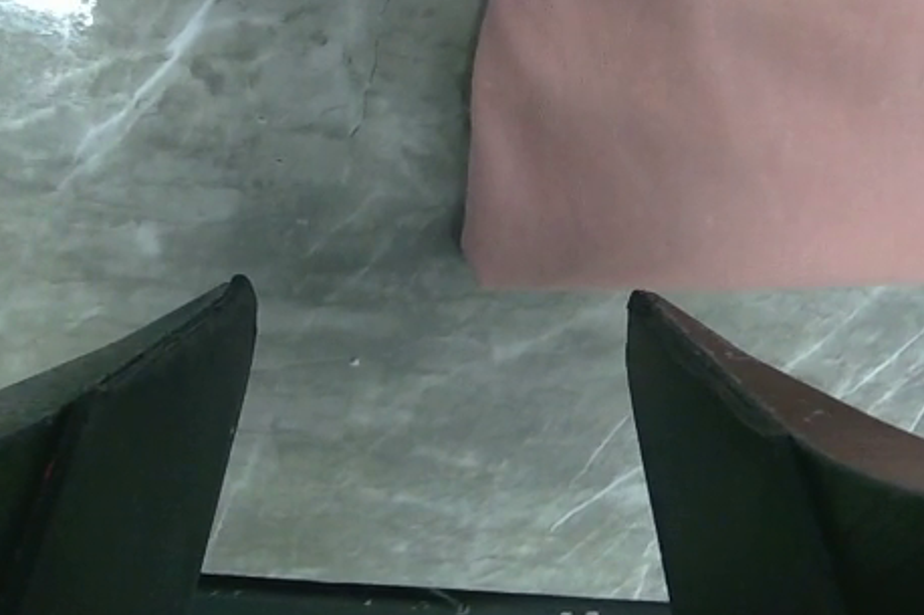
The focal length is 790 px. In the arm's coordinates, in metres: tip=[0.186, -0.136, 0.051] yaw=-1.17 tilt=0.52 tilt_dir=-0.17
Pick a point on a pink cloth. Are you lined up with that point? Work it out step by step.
Pink cloth: pixel (801, 29)
Spot straight below the gripper: (390, 206)
Error right in the image ≈ 0.091 m
Error up in the image ≈ 0.042 m
Image right, in the arm's axes = (cos(yaw), sin(yaw)) = (cos(-1.17), sin(-1.17)) = (0.390, -0.921)
Image up, in the arm's axes = (-sin(yaw), cos(yaw)) = (0.921, 0.390)
Move = error right × image right + error up × image up = 0.091 × (0.390, -0.921) + 0.042 × (0.921, 0.390) = (0.074, -0.067) m
Goal = tip + move = (0.186, -0.136) + (0.074, -0.067) = (0.260, -0.203) m
Distance to move = √(0.074² + (-0.067)²) = 0.100 m
Lined up (within 0.02 m)? 0.100 ≥ 0.02, so no
